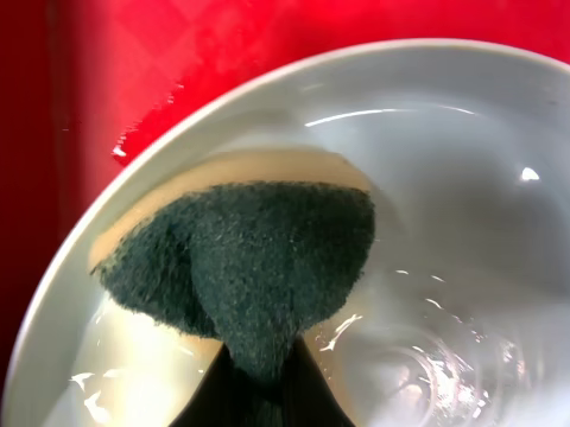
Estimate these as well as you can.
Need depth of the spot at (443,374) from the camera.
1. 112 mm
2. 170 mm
1. 112 mm

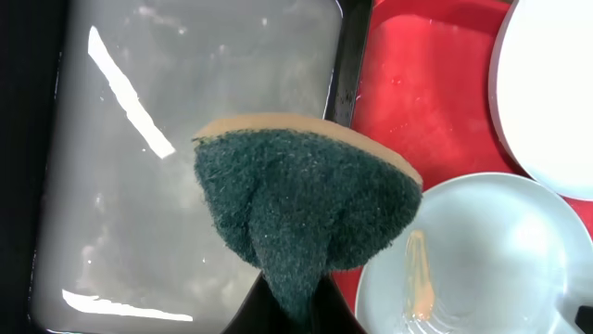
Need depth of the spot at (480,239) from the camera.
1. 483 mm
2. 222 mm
2. 222 mm

